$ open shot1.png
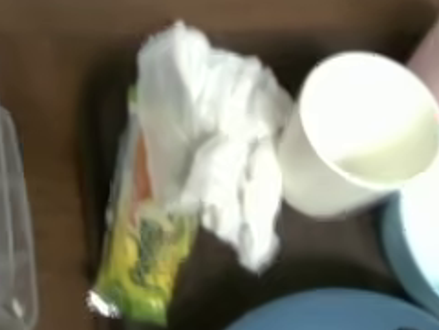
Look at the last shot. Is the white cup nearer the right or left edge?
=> right
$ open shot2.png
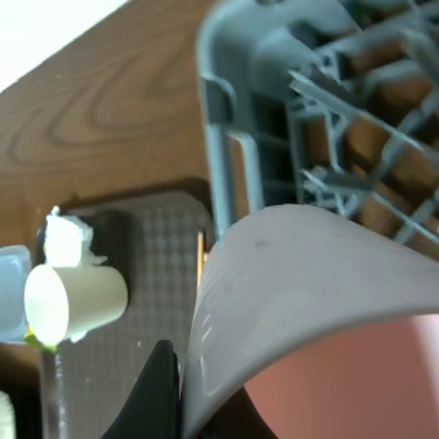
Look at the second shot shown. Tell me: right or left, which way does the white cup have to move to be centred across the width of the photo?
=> right
